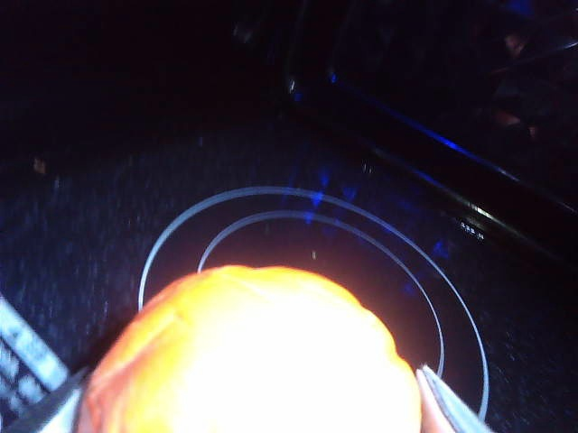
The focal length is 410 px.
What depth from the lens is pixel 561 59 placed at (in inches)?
10.22

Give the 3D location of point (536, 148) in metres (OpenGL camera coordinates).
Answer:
(0.167, 0.046, -0.286)

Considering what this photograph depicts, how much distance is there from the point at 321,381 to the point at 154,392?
2.9 centimetres

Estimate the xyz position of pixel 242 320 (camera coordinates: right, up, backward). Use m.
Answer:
(-0.010, -0.020, -0.080)

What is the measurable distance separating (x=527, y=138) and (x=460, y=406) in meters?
0.257

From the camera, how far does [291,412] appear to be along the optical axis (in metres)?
0.069

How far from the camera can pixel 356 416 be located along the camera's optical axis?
0.238ft

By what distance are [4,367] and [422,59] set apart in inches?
12.05

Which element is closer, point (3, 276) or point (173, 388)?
point (173, 388)

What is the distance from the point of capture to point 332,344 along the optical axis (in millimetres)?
80

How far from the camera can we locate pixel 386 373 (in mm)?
81

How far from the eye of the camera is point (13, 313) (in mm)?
142

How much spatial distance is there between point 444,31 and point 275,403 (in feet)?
0.969

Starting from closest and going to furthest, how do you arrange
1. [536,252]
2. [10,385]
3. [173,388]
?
1. [173,388]
2. [10,385]
3. [536,252]

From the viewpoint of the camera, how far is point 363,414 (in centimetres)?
7.3

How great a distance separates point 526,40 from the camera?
0.266m

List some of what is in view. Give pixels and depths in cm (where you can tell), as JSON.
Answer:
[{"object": "orange", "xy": [261, 343], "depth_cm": 7.6}, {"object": "turntable rings", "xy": [316, 234]}]

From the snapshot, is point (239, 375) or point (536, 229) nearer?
point (239, 375)
